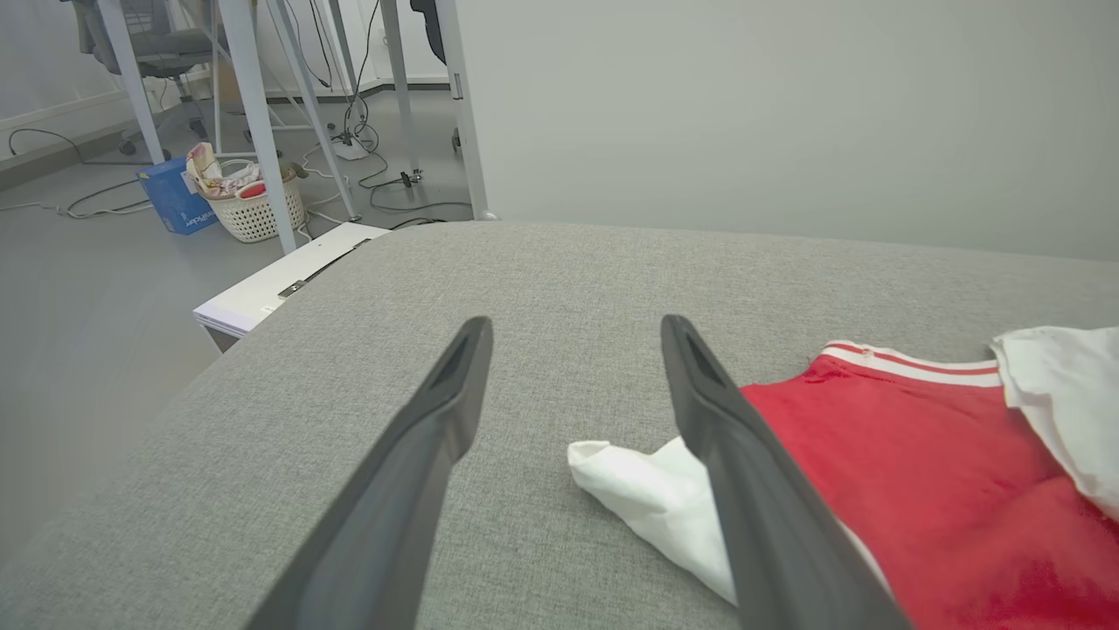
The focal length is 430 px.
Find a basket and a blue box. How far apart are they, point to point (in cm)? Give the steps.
Basket: pixel (253, 211), depth ≈ 118.1 cm
Blue box: pixel (174, 198), depth ≈ 122.6 cm
Offset in the image plane ≈ 28.7 cm
Depth offset = 122.6 - 118.1 = 4.5 cm
Straight-line distance = sqrt(offset in the image plane^2 + depth offset^2) = sqrt(28.7^2 + 4.5^2) = 29.1 cm
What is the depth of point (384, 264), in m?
0.38
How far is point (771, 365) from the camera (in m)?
0.24
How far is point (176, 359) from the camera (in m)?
0.85
